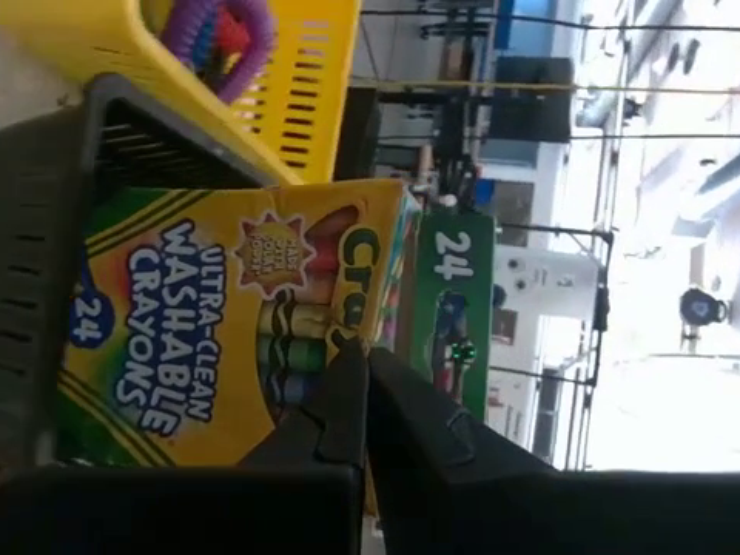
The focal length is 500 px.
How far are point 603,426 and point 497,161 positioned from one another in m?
1.67

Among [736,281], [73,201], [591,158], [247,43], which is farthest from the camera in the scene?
[591,158]

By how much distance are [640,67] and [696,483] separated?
3.67 m

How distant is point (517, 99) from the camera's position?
116.04 inches

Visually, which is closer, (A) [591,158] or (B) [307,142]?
(B) [307,142]

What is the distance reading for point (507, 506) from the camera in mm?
42

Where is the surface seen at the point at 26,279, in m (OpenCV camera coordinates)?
(-0.073, 0.000, 0.099)

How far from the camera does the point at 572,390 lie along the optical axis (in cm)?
305.2

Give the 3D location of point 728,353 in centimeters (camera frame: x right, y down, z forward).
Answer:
(173.5, 37.3, 257.6)

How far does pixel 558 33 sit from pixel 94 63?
3682 mm

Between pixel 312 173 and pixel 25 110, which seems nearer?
pixel 25 110

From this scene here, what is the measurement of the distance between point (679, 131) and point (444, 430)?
3.47 meters

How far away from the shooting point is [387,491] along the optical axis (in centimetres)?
8.3

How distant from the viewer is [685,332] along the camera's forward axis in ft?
8.99

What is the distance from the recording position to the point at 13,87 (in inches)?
5.05

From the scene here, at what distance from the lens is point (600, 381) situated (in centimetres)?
298.6

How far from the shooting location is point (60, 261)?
9.6 centimetres
